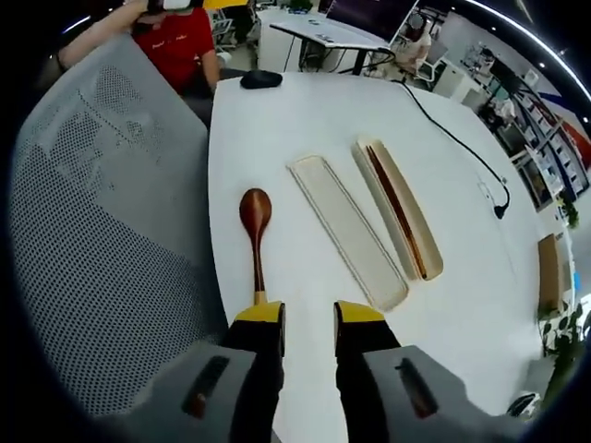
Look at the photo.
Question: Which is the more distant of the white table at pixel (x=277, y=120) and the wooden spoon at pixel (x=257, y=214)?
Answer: the white table

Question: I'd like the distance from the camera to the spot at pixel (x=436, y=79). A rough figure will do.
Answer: 2.22 m

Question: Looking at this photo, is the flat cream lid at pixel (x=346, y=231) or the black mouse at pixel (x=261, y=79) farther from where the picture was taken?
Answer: the black mouse

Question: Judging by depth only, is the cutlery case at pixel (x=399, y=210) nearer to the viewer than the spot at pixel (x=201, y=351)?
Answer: no

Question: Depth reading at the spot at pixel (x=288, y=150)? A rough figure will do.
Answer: 0.30 m

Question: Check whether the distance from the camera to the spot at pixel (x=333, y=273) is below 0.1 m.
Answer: no

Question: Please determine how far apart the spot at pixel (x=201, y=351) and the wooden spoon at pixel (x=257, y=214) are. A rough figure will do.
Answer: 0.18 m

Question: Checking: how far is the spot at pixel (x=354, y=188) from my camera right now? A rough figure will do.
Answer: 0.28 m

